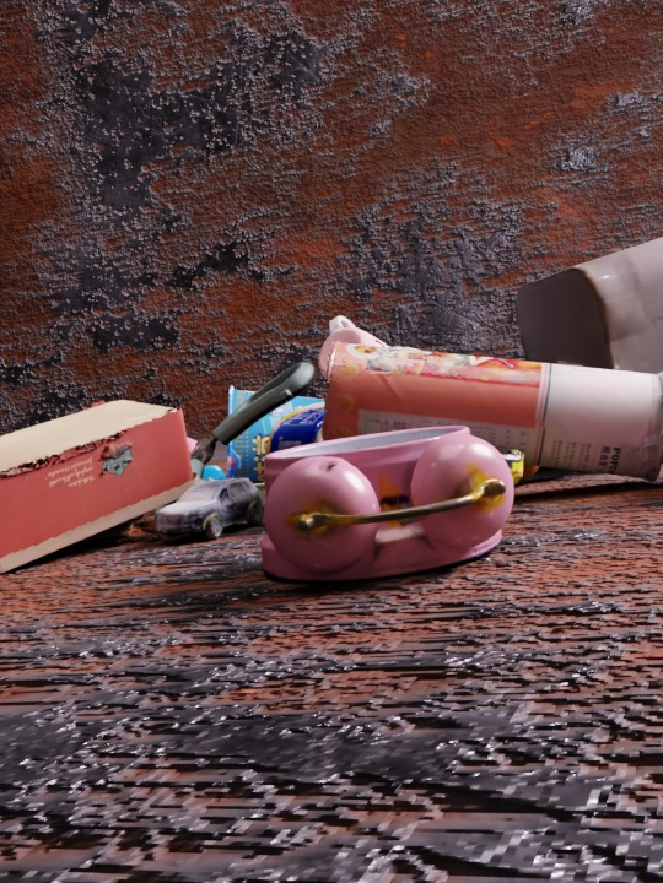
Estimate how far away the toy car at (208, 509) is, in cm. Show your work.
Opposite edges: (155, 512), (263, 508)
Real size parallel to the image plane ≈ 7.0 cm
Size in the image = √((263 − 155)² + (512 − 508)²) = 108 px
Focal length ≈ 1130 px
Distance = focal length × real size ÷ size in the image = 1130 × 7.0 ÷ 108 = 73.2 cm
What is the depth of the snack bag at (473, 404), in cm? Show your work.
Opposite edges: (374, 397), (542, 413)
Real size parallel to the image plane ≈ 14.1 cm
Size in the image = √((542 − 374)² + (413 − 397)²) = 169 px
Distance = focal length × real size ÷ size in the image = 1130 × 14.1 ÷ 169 = 94.3 cm
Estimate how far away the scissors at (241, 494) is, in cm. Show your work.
Opposite edges: (301, 361), (198, 534)
Real size parallel to the image plane ≈ 15.2 cm
Size in the image = √((301 − 198)² + (534 − 361)²) = 201 px
Distance = focal length × real size ÷ size in the image = 1130 × 15.2 ÷ 201 = 85.5 cm
